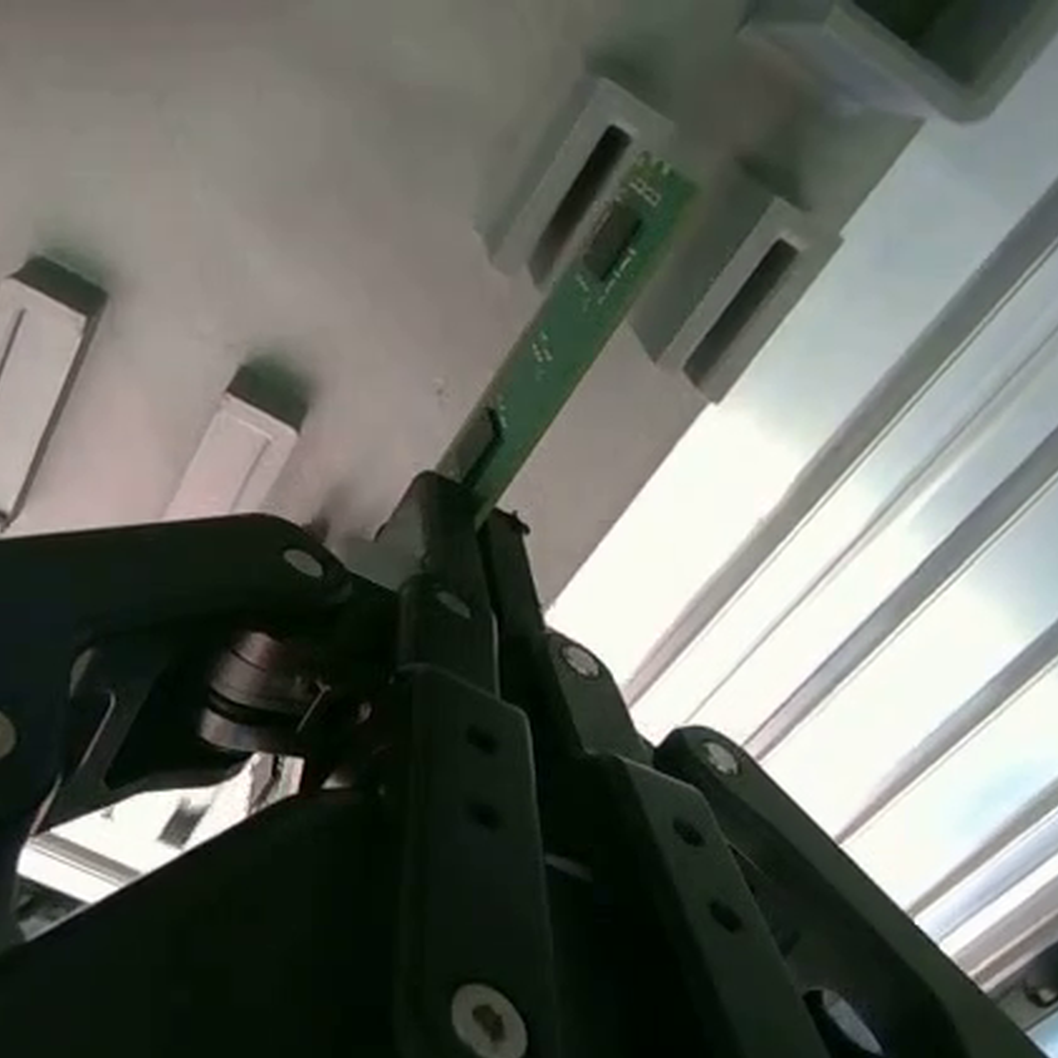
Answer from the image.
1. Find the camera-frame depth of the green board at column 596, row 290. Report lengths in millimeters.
approx. 160 mm
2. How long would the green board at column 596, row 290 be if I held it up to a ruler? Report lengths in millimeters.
approx. 58 mm
